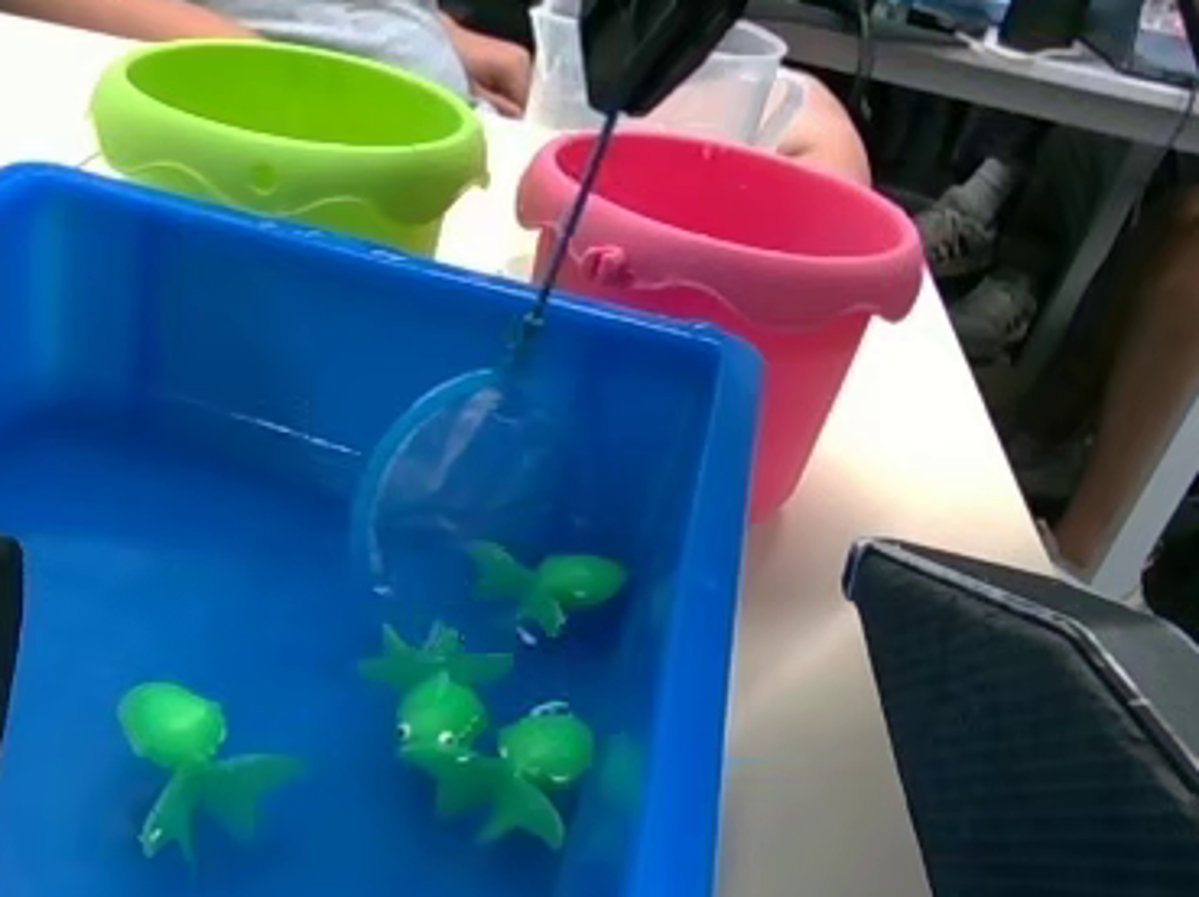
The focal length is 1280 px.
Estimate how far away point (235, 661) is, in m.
0.28
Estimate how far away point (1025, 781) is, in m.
0.07
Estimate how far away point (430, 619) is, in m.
0.30
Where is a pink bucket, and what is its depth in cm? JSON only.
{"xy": [826, 271], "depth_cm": 31.8}
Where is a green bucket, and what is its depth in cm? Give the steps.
Location: (287, 157)
Edges: (100, 82), (484, 181)
Size in the image = sqrt((484 - 100)^2 + (181 - 82)^2) = 397 px
Real size ≈ 11.1 cm
Depth = focal length * real size / size in the image = 1280 * 11.1 / 397 = 35.8 cm
